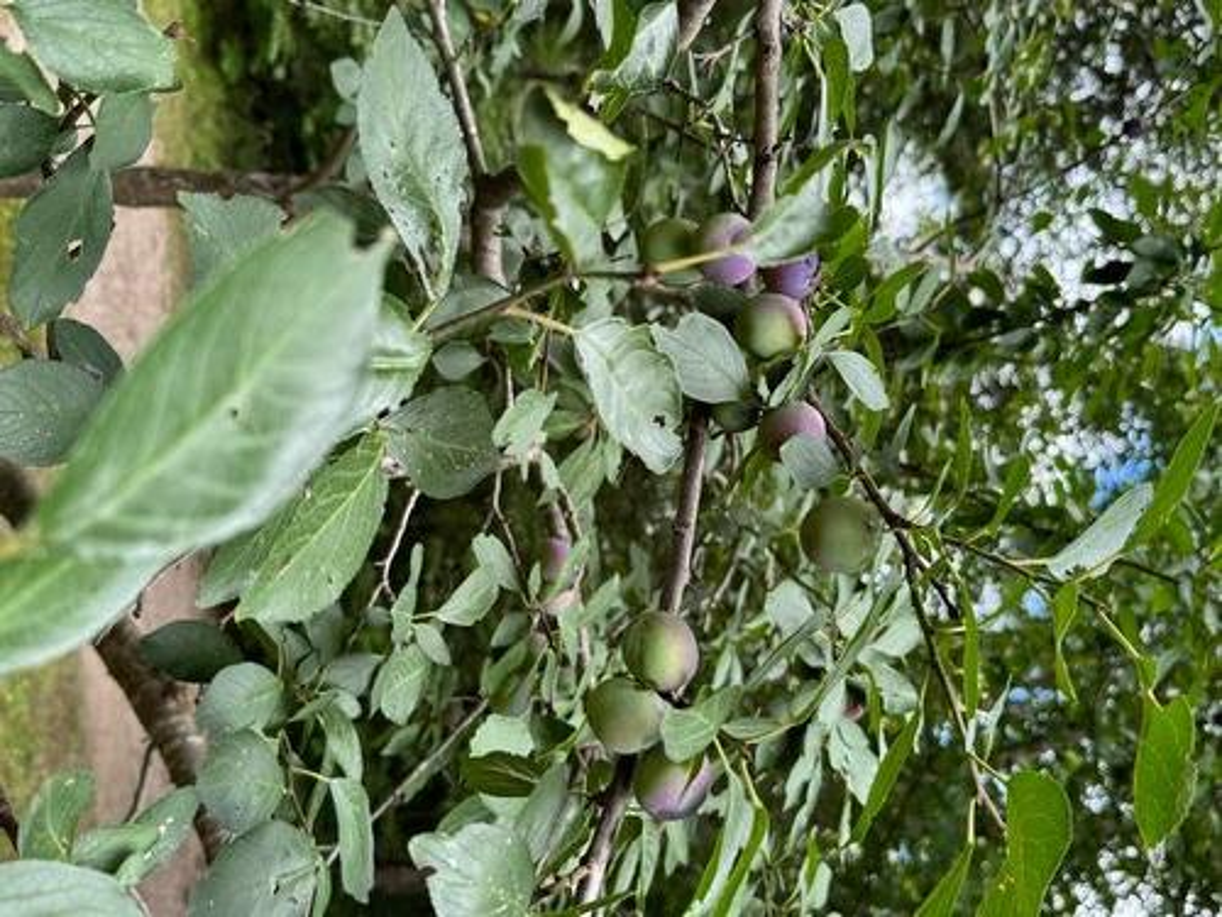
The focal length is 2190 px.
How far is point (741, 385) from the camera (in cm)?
71.3
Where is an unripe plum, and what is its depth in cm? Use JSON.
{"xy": [670, 786], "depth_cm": 69.0}
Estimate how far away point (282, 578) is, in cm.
59.6
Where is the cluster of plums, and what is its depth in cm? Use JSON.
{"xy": [646, 710], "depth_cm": 69.6}
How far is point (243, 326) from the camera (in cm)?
39.9
